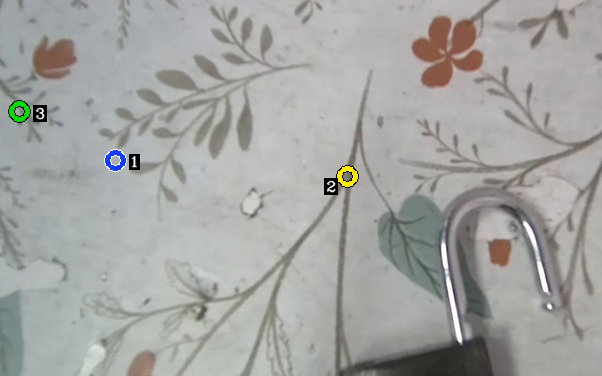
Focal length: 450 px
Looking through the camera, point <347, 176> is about 113 millimetres away.
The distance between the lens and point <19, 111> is 139 millimetres.
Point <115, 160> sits 129 millimetres from the camera.
